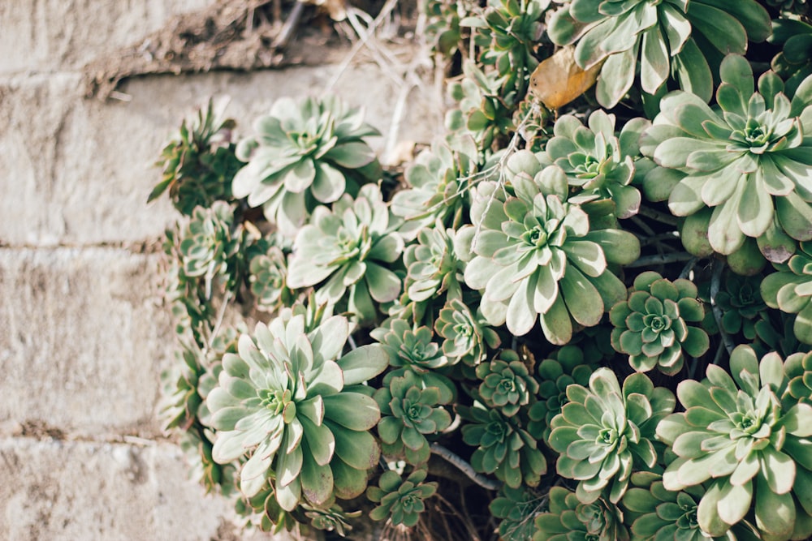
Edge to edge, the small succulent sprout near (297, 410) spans 14.5 cm.
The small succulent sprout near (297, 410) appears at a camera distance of 74.6 cm.
